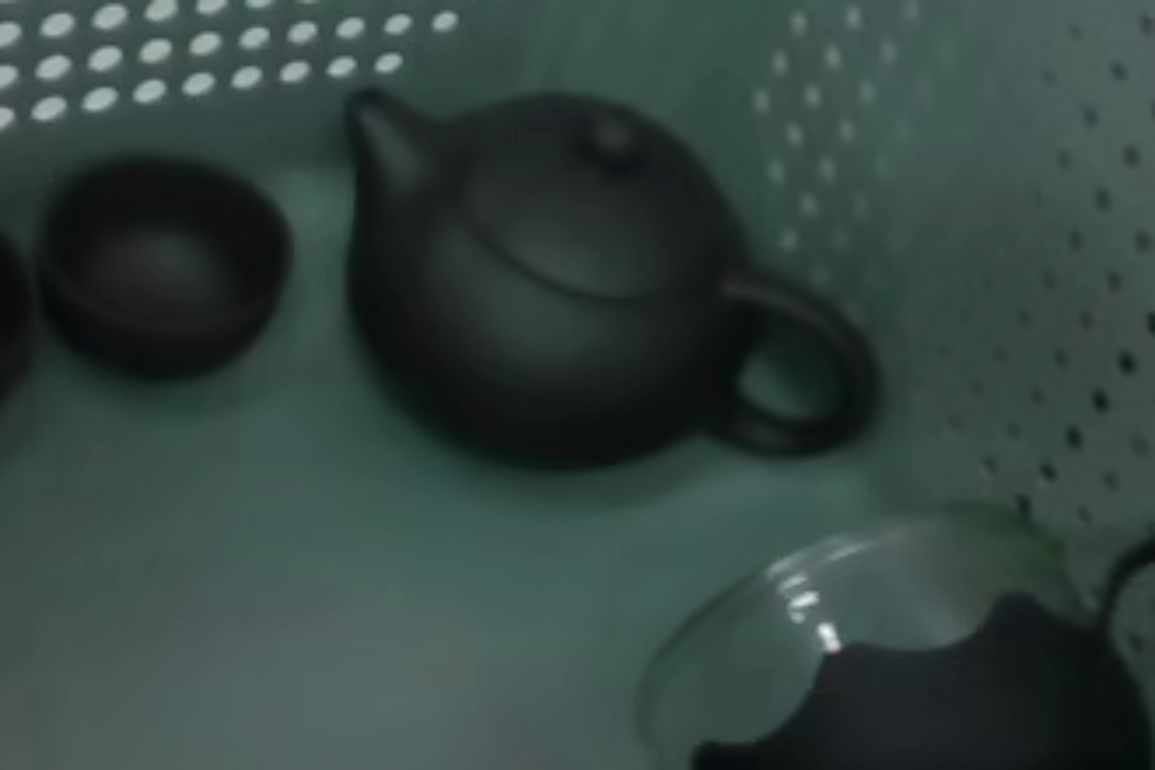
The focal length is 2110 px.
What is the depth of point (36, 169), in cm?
40.9
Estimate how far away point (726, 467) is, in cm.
42.4
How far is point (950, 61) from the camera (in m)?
0.391
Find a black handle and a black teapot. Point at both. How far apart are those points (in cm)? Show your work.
Black handle: pixel (768, 432), depth ≈ 42.2 cm
Black teapot: pixel (558, 292), depth ≈ 38.9 cm
Difference across the image ≈ 5.2 cm
Depth difference = 42.2 − 38.9 = 3.3 cm
Distance = √(difference across the image² + depth difference²) = √(5.2² + 3.3²) = 6.2 cm
